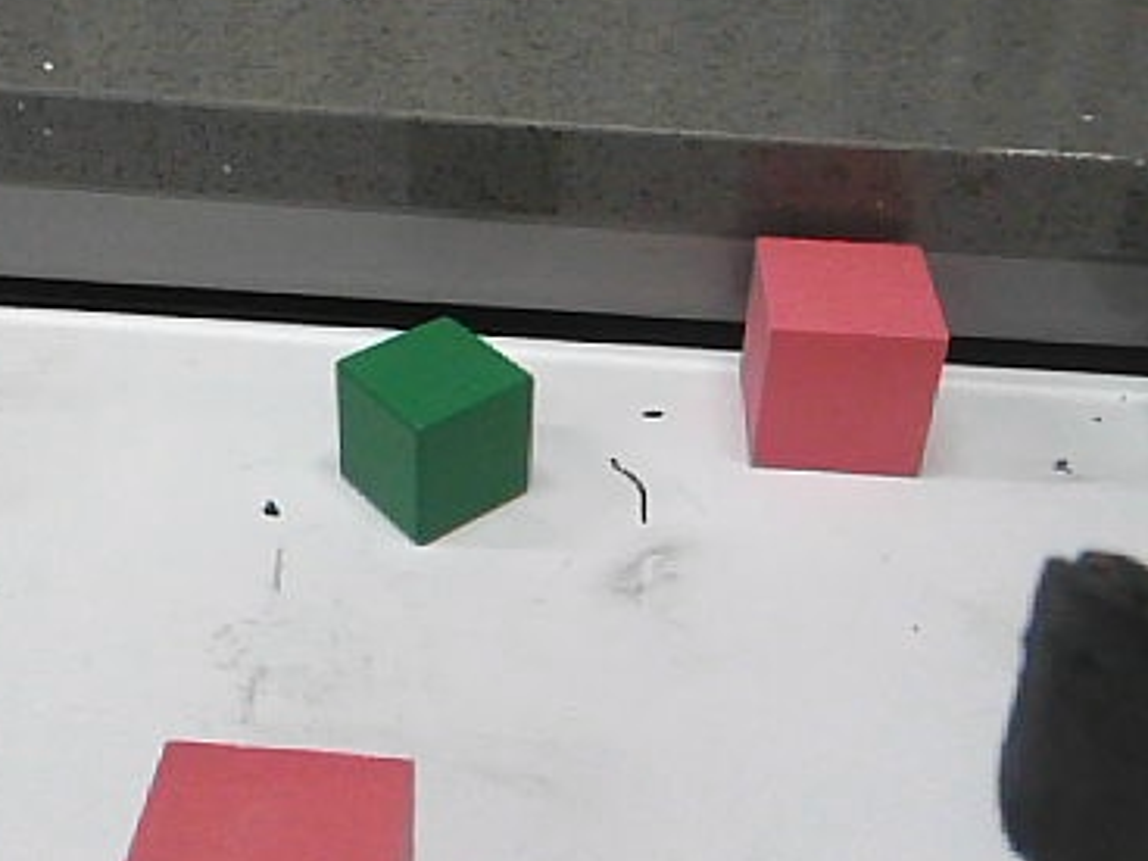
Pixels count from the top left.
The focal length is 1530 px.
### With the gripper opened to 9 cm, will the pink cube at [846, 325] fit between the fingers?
Yes

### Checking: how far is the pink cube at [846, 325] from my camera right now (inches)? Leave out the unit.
20.1

